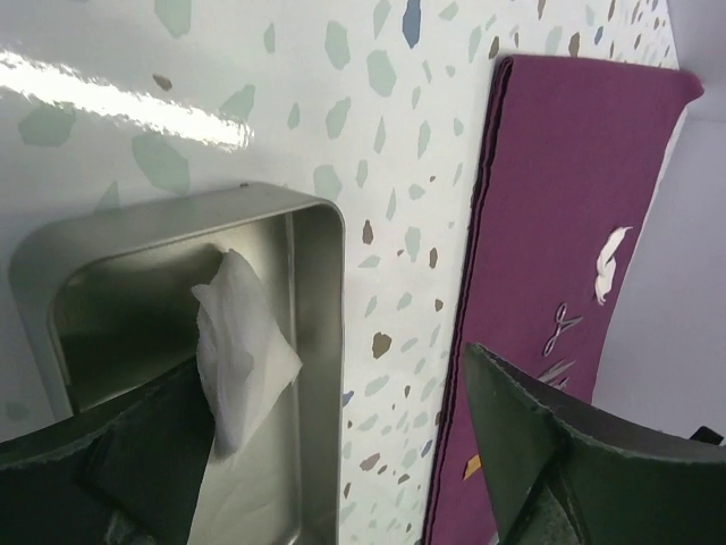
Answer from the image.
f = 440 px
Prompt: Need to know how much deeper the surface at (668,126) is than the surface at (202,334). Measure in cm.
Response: 50.8

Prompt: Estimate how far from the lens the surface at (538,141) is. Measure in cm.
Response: 30.4

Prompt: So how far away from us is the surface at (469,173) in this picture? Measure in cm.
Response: 25.7

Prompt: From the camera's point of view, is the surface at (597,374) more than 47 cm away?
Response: Yes

